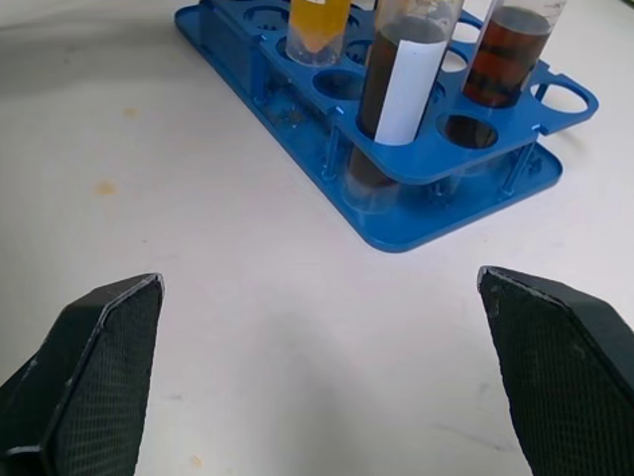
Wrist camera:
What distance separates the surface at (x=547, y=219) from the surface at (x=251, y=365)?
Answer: 168 millimeters.
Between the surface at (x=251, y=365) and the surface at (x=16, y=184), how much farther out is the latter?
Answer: 45 millimeters.
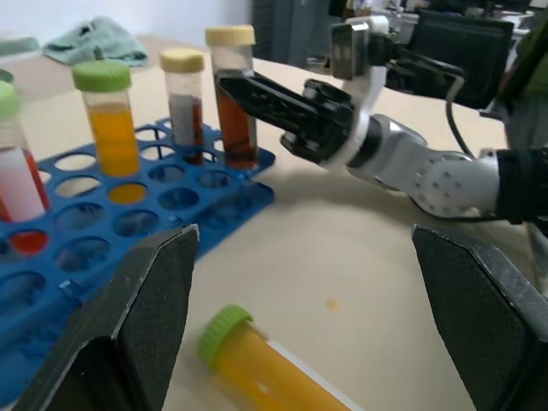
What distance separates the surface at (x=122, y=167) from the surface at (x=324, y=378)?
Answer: 192 millimeters.
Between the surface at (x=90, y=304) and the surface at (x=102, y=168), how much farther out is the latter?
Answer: 180 millimeters.
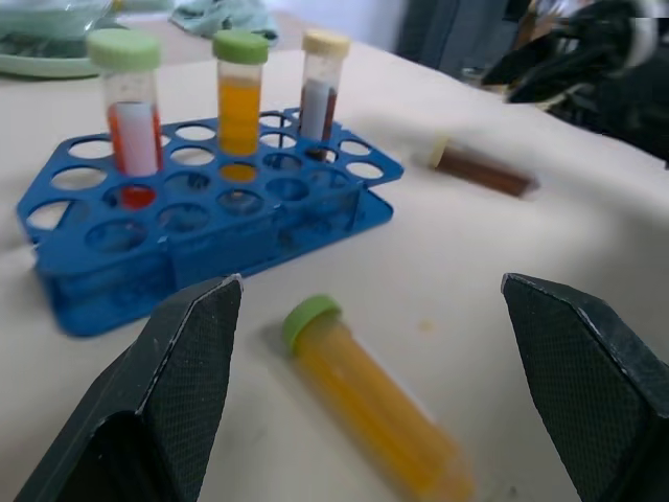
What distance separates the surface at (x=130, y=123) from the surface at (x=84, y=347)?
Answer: 119 millimeters.
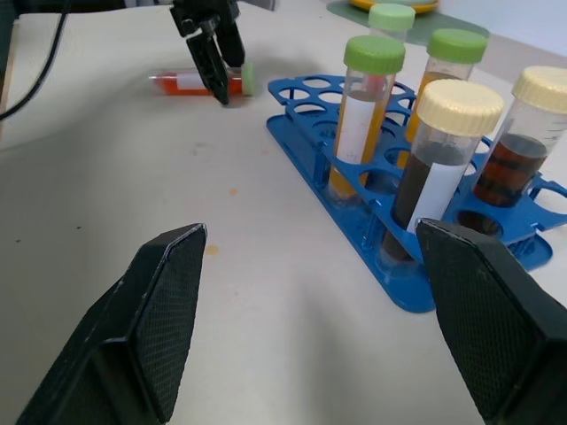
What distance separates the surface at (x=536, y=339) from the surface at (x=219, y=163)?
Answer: 277 millimeters.
